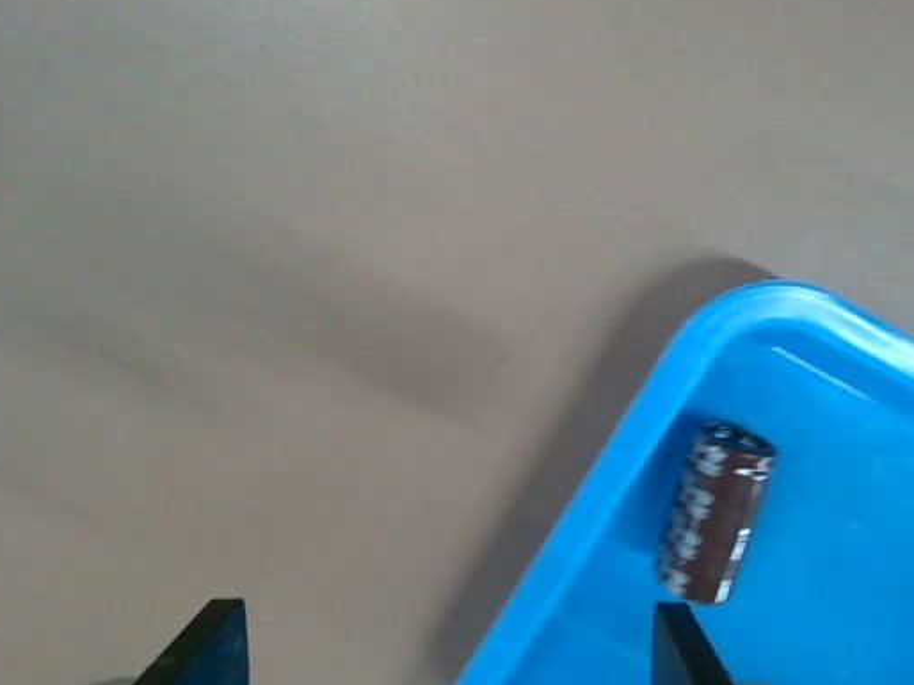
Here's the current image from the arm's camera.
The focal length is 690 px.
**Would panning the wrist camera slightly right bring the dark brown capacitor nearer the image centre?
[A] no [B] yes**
B

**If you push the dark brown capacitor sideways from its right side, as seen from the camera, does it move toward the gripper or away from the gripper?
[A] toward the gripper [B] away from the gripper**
A

